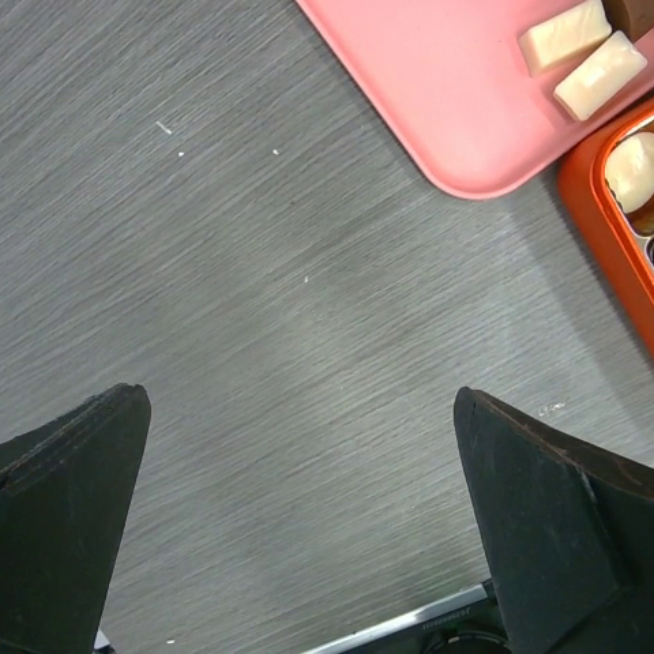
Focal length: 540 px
Prompt: Tell me the sideways offset of the pink tray at <439, 64> relative to the end effector. Answer in inches. Number only. Use signs: + is right.
Response: 2.8

Prompt: Give the along-axis distance from the fingertip plane to the pink tray at <439, 64>. Answer in inches. Number only.
Response: 7.7

